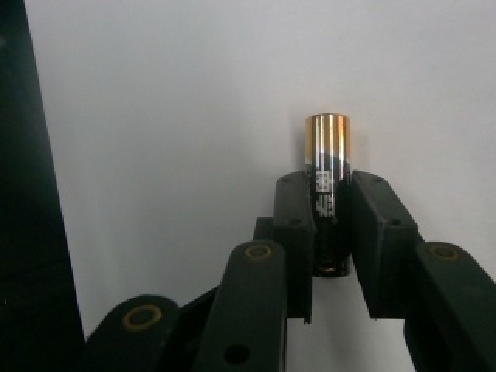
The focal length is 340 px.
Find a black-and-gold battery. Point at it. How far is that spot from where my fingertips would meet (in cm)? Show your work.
Where the fingertips would meet: at (323, 205), depth ~ 11.2 cm
Black-and-gold battery: at (327, 126), depth ~ 9.1 cm
Forward = object depth - fingertip depth = 9.1 - 11.2 = -2.1 cm
Right of the fingertips ~ -0.1 cm
Down from the fingertips ~ -2.3 cm
Distance = sqrt(forward**2 + right**2 + down**2) = sqrt((-2.1)**2 + (-0.1)**2 + (-2.3)**2) = 3.1 cm
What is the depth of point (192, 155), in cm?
11.9
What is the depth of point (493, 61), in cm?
12.2
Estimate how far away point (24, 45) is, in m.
0.123
